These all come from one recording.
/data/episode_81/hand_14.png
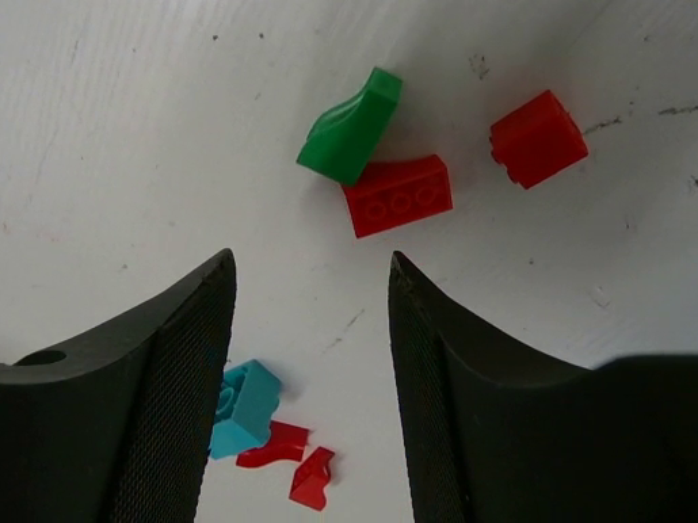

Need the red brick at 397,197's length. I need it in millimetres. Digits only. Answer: 32
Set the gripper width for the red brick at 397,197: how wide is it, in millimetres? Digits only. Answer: 19
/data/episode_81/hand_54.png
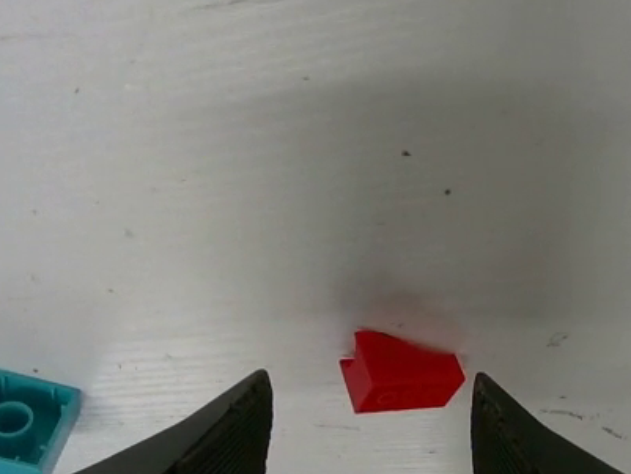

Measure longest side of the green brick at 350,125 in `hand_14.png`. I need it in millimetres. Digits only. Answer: 35
